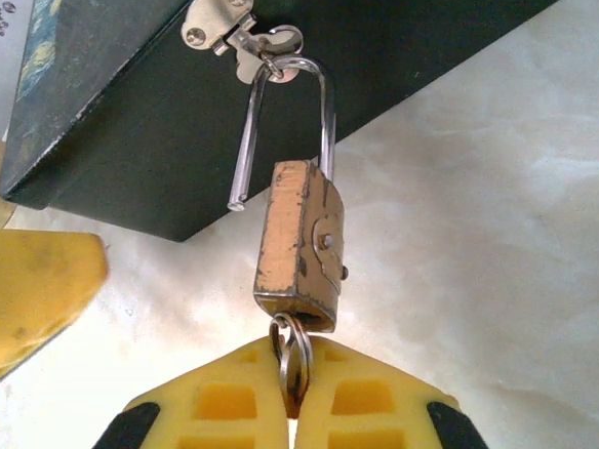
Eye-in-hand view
The gripper needs to line up with the padlock seen at 300,274; what side-to-side move does that take (meters)? 0.002 m right.
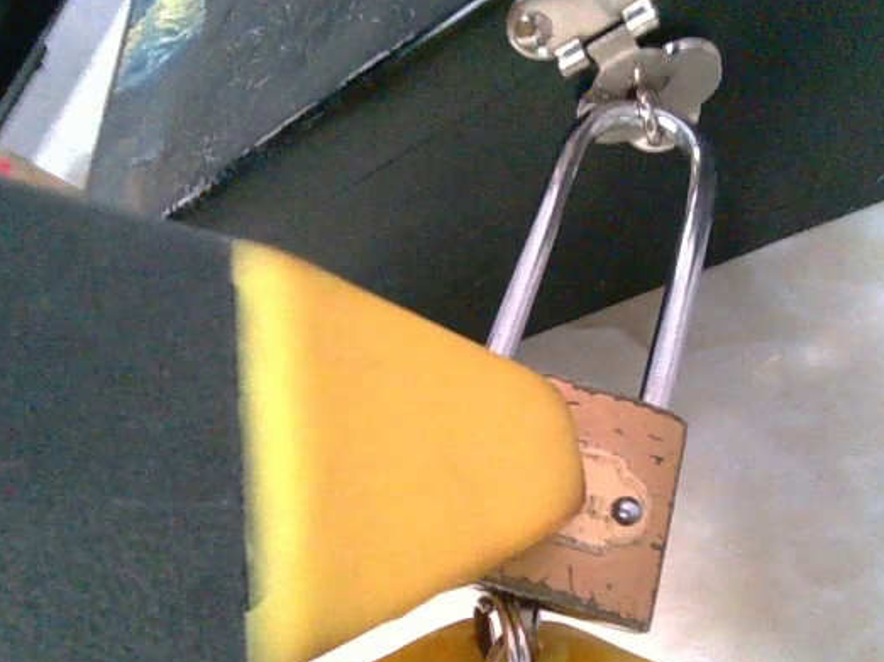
The gripper needs to line up with the padlock seen at 593,571; what side-to-side move does that take (meters)? 0.011 m right.
